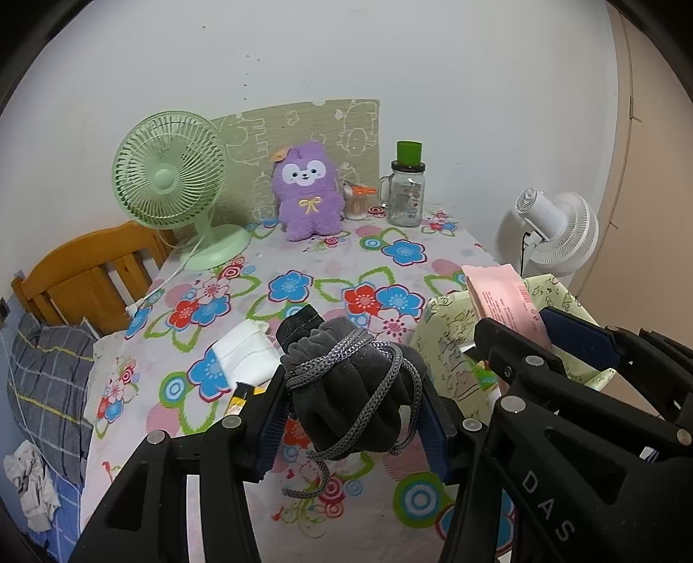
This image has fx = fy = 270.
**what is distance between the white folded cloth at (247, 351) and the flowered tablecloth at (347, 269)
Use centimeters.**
They're about 22.7 centimeters apart.

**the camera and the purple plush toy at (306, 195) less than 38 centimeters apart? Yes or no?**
No

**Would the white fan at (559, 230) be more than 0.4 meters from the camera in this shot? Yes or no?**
Yes

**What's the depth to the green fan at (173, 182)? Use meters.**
Somewhere near 0.322 meters.

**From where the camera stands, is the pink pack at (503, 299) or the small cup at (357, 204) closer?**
Should be the pink pack.

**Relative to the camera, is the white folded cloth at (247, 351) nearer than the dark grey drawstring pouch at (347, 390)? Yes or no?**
No

